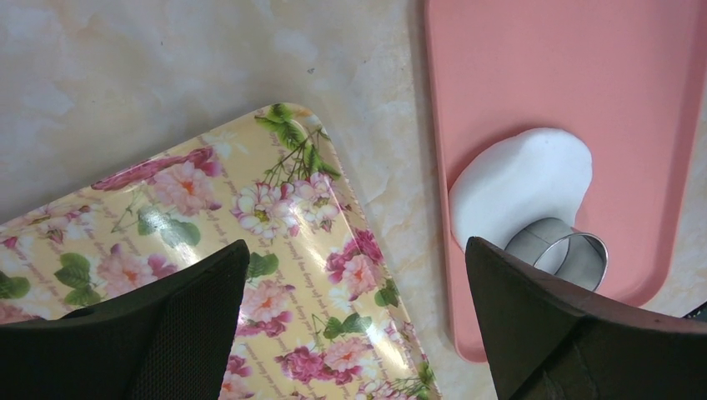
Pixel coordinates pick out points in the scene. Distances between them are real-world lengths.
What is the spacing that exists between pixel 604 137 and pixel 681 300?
0.23 meters

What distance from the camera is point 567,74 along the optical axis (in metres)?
0.25

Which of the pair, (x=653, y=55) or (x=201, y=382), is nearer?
(x=201, y=382)

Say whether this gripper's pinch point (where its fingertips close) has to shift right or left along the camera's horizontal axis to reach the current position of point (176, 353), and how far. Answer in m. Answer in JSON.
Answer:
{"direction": "left", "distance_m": 0.045}

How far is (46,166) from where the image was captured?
19.0 cm

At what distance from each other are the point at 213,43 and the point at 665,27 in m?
0.31

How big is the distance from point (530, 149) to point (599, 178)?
9.1 centimetres

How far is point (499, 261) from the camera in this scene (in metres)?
0.11

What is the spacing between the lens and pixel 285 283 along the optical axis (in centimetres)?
24.3

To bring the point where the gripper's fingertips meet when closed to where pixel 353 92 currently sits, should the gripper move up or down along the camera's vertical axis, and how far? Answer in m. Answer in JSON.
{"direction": "up", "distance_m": 0.085}

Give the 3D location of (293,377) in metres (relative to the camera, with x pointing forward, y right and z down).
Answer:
(0.270, -0.049, 0.134)

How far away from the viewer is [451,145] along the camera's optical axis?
9.66 inches

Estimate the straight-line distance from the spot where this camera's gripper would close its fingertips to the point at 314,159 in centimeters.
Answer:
9.1

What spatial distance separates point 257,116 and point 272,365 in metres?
0.18

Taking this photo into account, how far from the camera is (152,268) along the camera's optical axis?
0.22m

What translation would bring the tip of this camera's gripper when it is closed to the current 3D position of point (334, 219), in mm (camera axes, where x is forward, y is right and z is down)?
(91, -16, -6)

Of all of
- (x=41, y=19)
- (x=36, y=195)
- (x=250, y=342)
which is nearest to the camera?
(x=41, y=19)

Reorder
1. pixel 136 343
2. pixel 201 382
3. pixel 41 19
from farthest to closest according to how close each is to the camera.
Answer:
pixel 41 19
pixel 201 382
pixel 136 343

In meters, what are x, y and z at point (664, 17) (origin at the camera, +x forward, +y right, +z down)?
(0.256, 0.220, -0.131)

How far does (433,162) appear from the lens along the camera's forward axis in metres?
0.25

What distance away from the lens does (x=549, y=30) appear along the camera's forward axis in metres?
0.24

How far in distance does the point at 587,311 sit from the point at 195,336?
97mm

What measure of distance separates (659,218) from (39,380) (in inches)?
16.34

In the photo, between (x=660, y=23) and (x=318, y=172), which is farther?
(x=660, y=23)

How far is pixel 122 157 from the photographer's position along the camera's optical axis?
198 millimetres

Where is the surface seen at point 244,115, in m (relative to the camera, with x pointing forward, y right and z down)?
(0.193, -0.061, -0.045)

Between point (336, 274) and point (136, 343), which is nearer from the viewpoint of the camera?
point (136, 343)
